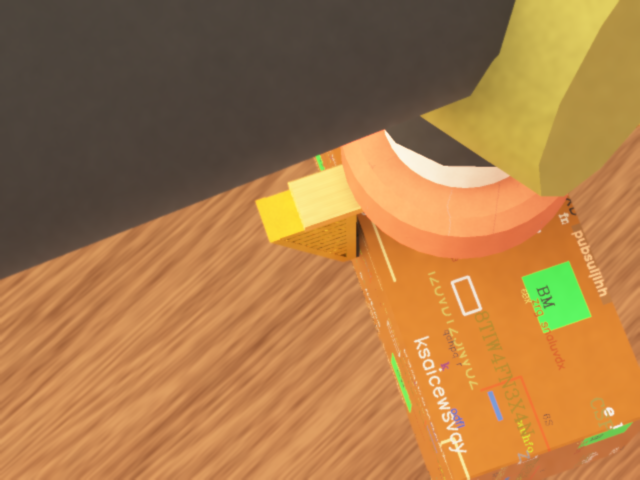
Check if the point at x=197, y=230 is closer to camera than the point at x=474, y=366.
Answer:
no
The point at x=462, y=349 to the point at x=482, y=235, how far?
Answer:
0.07 m
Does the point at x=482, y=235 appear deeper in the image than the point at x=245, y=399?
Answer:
no
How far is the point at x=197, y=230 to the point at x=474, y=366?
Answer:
1.32 m
